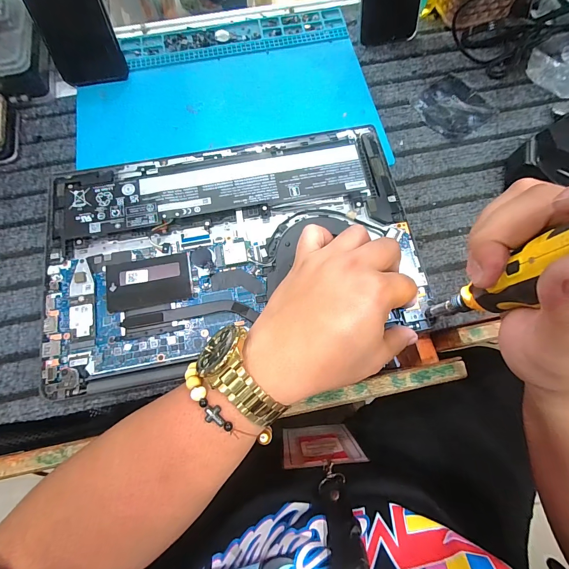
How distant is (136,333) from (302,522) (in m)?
0.226

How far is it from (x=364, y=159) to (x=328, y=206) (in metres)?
0.066

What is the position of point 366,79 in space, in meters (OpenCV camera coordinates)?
(0.101, -0.254, 0.385)

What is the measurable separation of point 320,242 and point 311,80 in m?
0.252

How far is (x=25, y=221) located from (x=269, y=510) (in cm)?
39.2

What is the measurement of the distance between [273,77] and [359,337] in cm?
35.0

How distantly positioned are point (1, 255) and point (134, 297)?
0.158 metres

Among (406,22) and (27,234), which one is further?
(406,22)

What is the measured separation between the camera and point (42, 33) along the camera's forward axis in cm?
34.3

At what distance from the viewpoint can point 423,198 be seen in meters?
0.340

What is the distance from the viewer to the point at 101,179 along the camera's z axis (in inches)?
12.88

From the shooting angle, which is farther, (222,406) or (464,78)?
(464,78)

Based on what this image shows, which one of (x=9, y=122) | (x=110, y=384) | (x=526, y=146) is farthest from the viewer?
(x=9, y=122)

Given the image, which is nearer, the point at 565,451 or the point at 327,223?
the point at 565,451

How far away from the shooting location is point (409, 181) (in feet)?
1.133

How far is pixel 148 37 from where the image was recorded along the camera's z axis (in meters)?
0.403

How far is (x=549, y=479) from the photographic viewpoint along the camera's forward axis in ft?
0.770

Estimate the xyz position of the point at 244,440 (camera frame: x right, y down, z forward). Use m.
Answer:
(-0.027, 0.105, 0.209)

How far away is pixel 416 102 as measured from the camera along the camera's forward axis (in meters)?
0.374

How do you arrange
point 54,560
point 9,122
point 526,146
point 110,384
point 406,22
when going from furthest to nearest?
point 406,22
point 9,122
point 526,146
point 110,384
point 54,560

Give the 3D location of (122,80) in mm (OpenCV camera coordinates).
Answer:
(-200, -251, 382)

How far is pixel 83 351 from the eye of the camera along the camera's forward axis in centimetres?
27.9

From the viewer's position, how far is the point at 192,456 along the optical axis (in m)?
0.203
